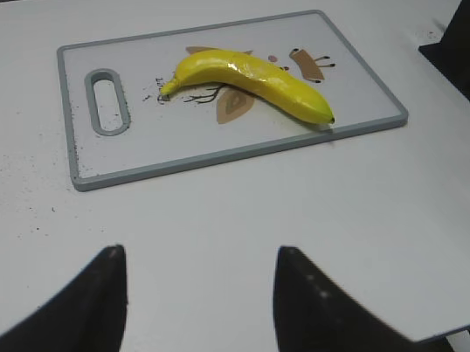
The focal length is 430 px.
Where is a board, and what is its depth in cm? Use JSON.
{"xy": [91, 172], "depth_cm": 42.4}
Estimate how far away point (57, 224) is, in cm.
39.3
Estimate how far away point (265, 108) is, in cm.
47.4
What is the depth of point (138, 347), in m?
0.324
